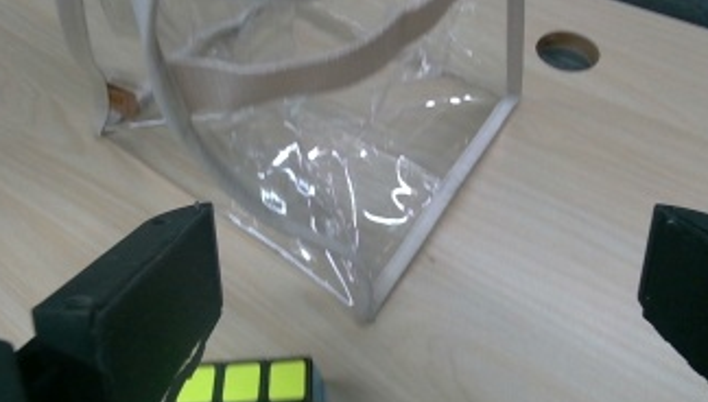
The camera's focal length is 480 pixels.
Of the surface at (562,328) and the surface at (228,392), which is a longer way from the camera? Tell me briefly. It would be the surface at (562,328).
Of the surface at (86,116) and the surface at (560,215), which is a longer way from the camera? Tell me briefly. It would be the surface at (86,116).
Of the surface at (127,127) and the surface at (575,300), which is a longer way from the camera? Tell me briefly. It would be the surface at (127,127).
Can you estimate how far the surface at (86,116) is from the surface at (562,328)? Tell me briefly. Close to 36.3 cm.
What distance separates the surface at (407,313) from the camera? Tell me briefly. It's about 26.4 cm away.
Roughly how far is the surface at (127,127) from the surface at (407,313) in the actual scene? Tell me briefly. approx 24.8 cm
